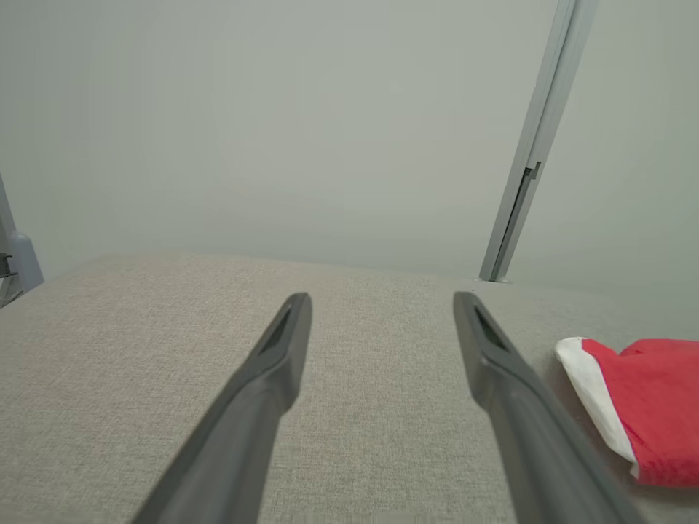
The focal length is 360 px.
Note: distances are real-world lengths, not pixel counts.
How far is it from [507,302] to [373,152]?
1.258 ft

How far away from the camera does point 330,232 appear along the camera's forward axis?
0.738 meters

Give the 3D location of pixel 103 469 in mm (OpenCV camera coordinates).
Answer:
(-134, 113, 207)

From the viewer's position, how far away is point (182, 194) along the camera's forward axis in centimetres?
70.9

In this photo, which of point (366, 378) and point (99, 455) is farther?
point (366, 378)

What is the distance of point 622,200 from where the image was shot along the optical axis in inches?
27.18

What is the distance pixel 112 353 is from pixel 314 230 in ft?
1.570

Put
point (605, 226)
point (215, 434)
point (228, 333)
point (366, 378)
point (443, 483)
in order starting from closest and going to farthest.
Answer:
point (215, 434)
point (443, 483)
point (366, 378)
point (228, 333)
point (605, 226)

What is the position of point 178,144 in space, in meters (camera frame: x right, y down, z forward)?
(-0.305, -0.210, 0.669)

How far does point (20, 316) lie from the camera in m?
0.336

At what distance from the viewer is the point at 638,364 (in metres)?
0.228

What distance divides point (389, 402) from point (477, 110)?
56.5 centimetres

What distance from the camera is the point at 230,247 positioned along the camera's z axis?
75.5cm

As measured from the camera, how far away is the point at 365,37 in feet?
1.912

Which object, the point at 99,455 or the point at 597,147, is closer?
the point at 99,455

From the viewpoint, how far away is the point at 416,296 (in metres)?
0.404

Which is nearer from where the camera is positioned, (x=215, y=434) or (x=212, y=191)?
(x=215, y=434)

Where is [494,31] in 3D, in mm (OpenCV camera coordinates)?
(244, -390, 570)

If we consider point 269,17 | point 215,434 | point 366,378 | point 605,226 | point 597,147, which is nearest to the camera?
point 215,434

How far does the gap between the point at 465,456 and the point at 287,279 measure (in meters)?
0.268

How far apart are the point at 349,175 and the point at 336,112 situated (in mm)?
113

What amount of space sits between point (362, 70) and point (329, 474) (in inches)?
23.62

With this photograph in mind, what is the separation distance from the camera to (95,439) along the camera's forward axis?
0.222m
